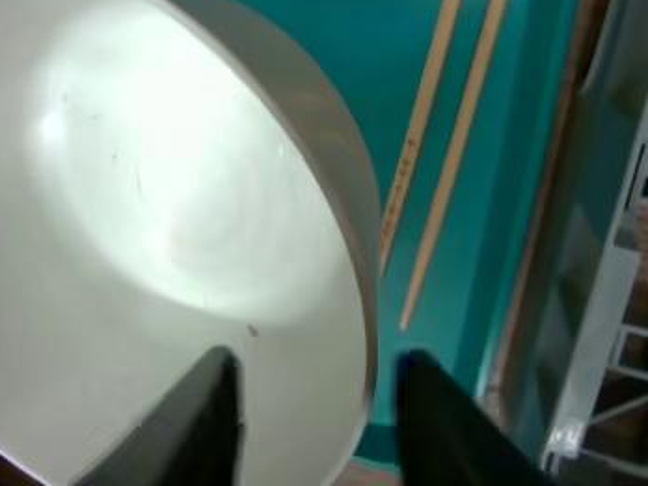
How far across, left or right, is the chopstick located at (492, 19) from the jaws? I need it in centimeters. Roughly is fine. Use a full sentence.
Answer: Lining my fingers up with the chopstick located at (492, 19) takes a sideways move of 7 cm right.
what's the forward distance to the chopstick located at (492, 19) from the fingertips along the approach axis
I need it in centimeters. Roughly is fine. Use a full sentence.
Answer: The approach depth from the fingertips to the chopstick located at (492, 19) is about 17 cm.
